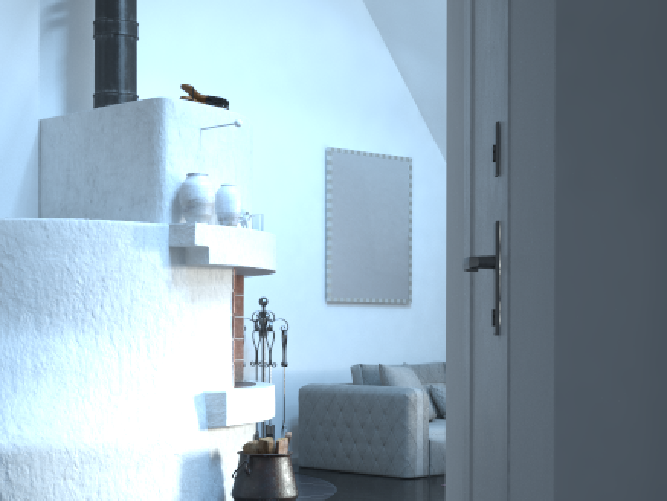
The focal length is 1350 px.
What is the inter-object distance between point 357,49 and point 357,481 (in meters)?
3.63

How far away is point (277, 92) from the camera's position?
10135 millimetres

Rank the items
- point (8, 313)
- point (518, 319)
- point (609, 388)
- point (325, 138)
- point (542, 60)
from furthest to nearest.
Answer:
point (325, 138)
point (8, 313)
point (518, 319)
point (542, 60)
point (609, 388)

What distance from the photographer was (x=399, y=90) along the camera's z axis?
11108 millimetres

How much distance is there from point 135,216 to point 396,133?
12.4ft

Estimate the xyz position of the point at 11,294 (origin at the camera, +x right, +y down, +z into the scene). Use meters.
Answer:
(-1.71, 0.23, 7.14)

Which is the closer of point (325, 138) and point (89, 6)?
point (89, 6)

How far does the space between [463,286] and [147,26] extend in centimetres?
620

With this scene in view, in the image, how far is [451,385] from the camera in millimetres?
3874

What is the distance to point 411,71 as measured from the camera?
11.0 m

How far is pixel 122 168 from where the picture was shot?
782 cm

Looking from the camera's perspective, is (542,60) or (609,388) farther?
(542,60)

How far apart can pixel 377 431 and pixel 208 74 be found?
2789 millimetres

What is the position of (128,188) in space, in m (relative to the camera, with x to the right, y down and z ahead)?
(-1.17, -0.35, 7.77)

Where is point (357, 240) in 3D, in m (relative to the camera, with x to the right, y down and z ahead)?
(0.19, -0.07, 10.65)

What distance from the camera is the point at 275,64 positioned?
10.1m

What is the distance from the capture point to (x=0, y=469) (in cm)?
669

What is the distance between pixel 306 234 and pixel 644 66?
8.52 m

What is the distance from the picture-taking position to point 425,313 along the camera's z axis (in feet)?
36.8

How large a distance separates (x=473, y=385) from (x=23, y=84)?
5794 millimetres

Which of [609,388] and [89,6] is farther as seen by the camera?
[89,6]

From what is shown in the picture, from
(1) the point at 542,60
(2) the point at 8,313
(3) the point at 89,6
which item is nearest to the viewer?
(1) the point at 542,60

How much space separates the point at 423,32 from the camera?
1070cm
